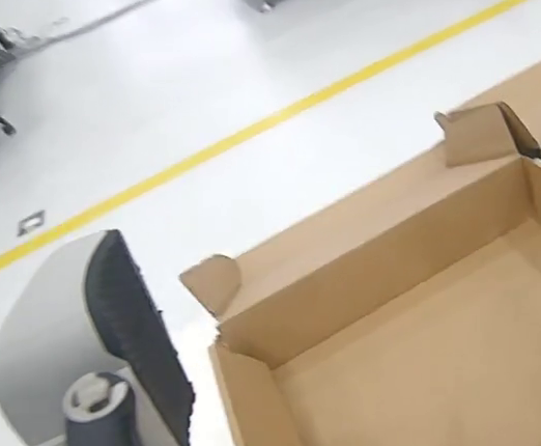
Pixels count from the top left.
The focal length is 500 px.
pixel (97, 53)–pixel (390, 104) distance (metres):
2.3
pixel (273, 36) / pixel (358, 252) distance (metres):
2.5
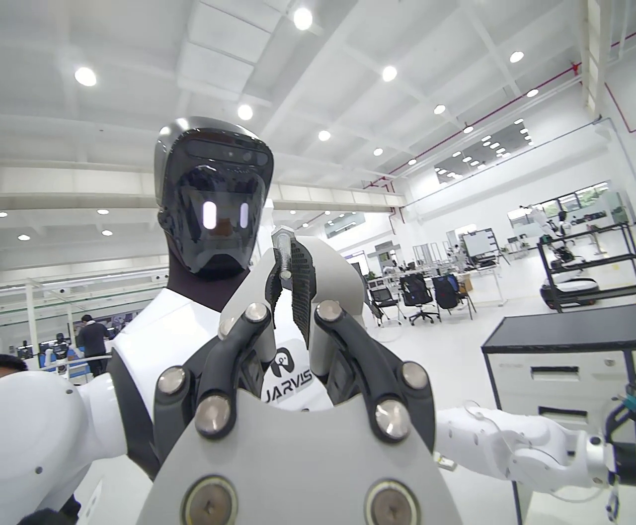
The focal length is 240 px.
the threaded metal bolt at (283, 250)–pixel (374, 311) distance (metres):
5.2
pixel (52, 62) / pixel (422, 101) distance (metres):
5.8
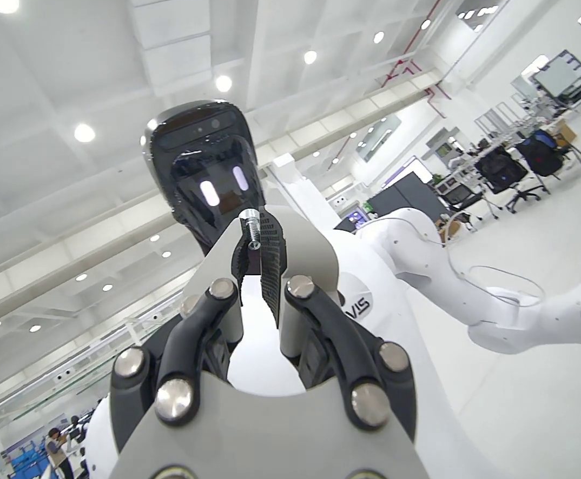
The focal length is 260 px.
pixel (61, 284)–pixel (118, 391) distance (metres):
6.1
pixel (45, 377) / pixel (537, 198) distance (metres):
9.3
